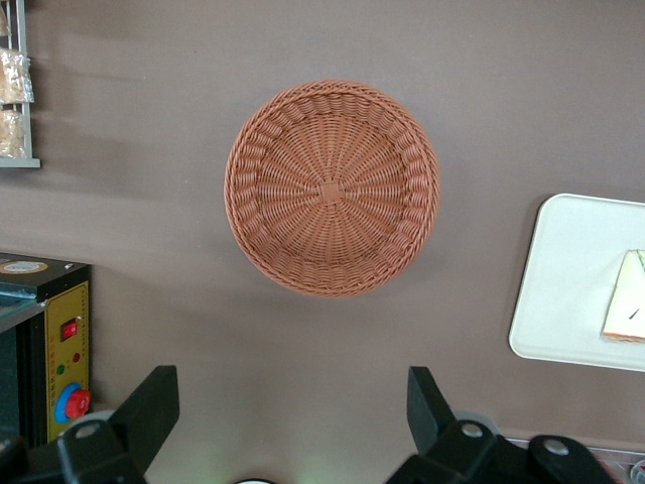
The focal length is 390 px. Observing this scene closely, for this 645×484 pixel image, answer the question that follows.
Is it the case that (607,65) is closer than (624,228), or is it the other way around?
(607,65)

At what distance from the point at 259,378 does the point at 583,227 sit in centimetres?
56.3

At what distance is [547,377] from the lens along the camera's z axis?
0.642m

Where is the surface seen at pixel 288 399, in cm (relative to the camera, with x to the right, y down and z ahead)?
(-6.2, 25.8, 66.0)

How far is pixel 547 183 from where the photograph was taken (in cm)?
57.7

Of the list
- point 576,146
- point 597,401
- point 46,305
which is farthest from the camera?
point 597,401

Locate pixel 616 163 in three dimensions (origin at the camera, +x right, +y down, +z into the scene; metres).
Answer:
(0.427, -0.122, 0.570)

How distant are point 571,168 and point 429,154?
0.232 meters

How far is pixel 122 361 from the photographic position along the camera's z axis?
0.649 metres

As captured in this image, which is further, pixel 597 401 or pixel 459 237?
pixel 597 401

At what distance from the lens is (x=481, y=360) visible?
0.638 metres

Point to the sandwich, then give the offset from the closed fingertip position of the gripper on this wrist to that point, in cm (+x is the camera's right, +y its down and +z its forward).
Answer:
[627,310], offset (48.9, 4.7, 45.0)

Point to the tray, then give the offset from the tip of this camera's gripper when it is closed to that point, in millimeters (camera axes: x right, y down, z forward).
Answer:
(569, 282), offset (395, 3, 444)

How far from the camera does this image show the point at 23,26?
1.773 ft

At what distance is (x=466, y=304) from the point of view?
2.030 feet

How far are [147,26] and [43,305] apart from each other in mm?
404

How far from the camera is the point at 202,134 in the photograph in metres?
0.571

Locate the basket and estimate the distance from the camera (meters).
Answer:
[333, 188], 0.574 meters

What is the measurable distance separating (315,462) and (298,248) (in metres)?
0.389

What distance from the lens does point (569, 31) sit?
21.02 inches
